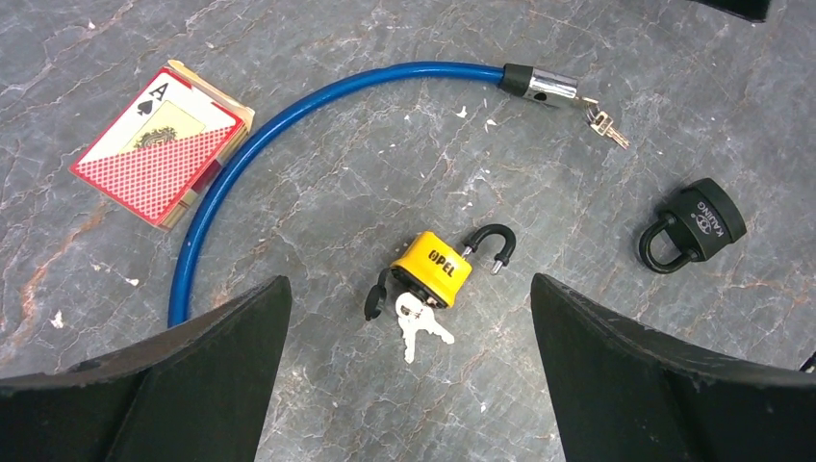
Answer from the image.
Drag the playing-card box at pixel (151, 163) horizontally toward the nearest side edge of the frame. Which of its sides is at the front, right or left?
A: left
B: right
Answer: A: left
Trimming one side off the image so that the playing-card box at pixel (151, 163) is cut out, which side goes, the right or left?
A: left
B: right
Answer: A: left
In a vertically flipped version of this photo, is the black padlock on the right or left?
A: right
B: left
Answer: A: right
